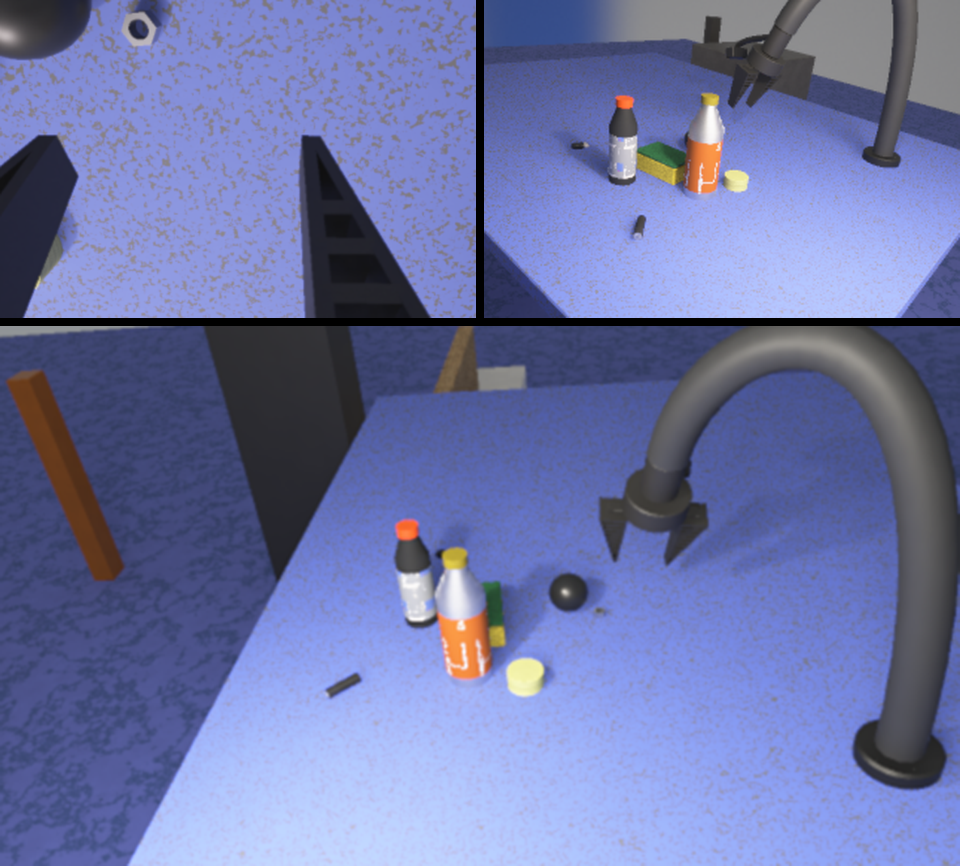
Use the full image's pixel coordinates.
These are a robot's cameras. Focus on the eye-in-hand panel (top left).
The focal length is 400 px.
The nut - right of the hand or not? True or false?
false
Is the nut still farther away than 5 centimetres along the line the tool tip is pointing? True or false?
true
